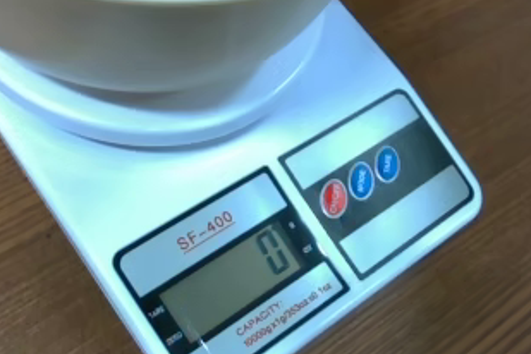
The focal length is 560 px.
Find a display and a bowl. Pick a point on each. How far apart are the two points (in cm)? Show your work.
Display: pixel (255, 265), depth: about 20.0 cm
Bowl: pixel (126, 36), depth: about 13.7 cm
Gap in the image plane: about 6.5 cm
Depth gap = 20.0 - 13.7 = 6.3 cm
Total distance = sqrt(gap in the image plane^2 + depth gap^2) = sqrt(6.5^2 + 6.3^2) = 9.1 cm
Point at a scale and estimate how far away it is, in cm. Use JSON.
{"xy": [251, 196], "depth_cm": 20.5}
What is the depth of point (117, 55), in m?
0.146
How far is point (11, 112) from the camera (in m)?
0.194
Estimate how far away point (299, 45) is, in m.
0.209
